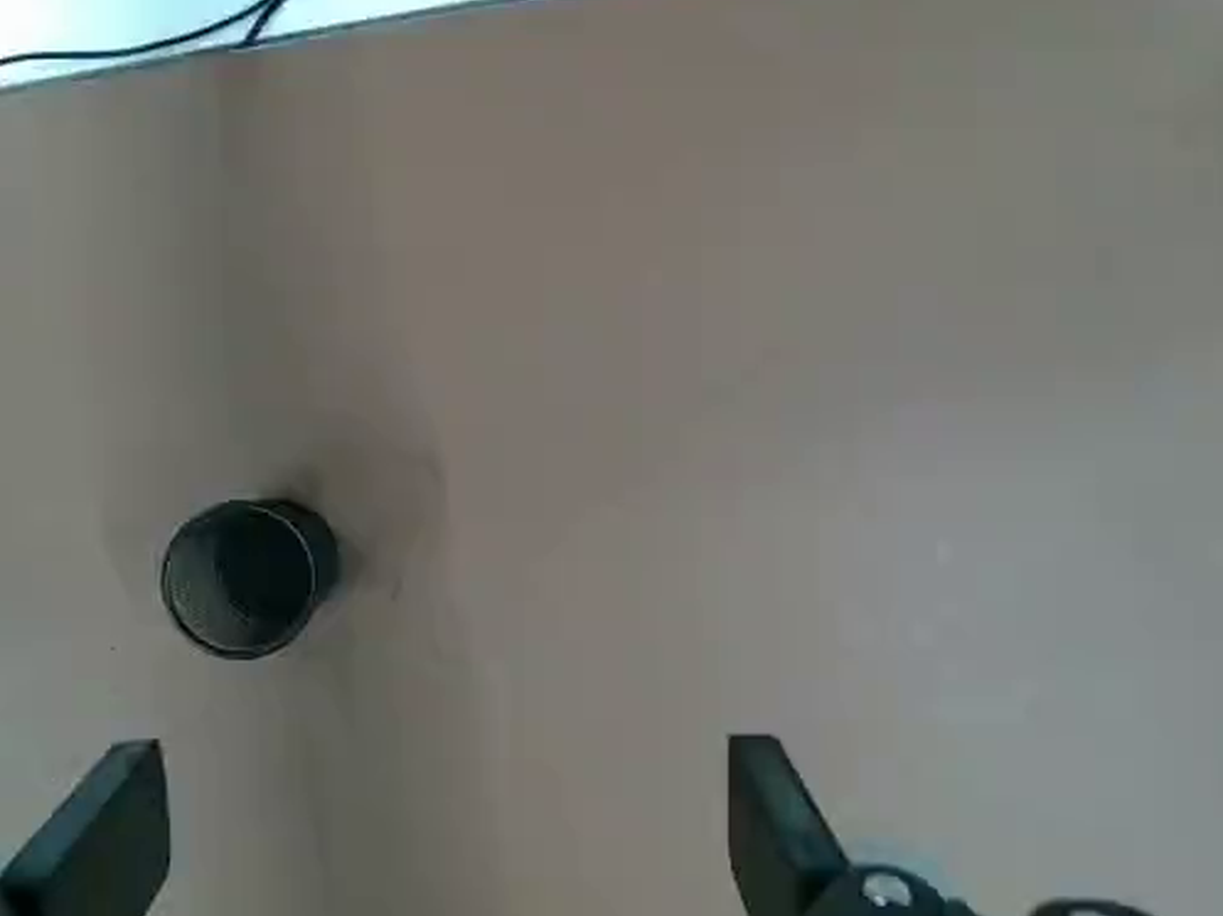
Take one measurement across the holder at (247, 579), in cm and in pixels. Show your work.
Actual size ≈ 10.4 cm
Opposite edges: (185, 634), (309, 510)
Size in pixels = √((309 − 185)² + (634 − 510)²) = 175 px
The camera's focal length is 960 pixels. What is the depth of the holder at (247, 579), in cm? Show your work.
Depth = focal length × actual size ÷ size in pixels = 960 × 10.4 ÷ 175 = 57.1 cm
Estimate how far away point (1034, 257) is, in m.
0.65
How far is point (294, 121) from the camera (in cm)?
65.0
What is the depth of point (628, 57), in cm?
65.2
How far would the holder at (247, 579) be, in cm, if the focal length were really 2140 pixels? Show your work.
Depth = focal length × actual size ÷ size in pixels = 2140 × 10.4 ÷ 175 = 127.2 cm
